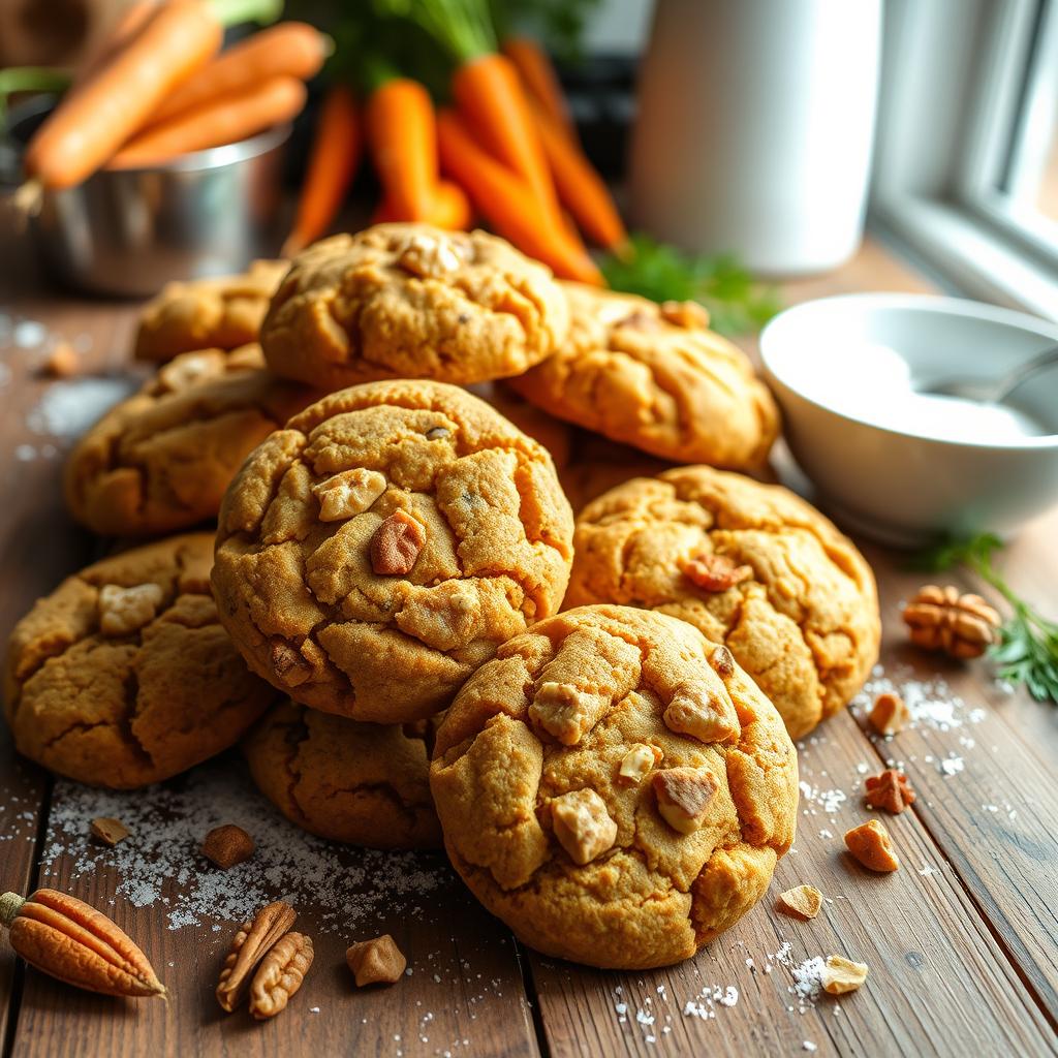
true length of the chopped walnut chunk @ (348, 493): 1.5 centimeters
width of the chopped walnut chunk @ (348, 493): 0.9 centimeters
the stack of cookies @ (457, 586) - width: 17.4 centimeters
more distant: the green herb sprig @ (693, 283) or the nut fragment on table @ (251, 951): the green herb sprig
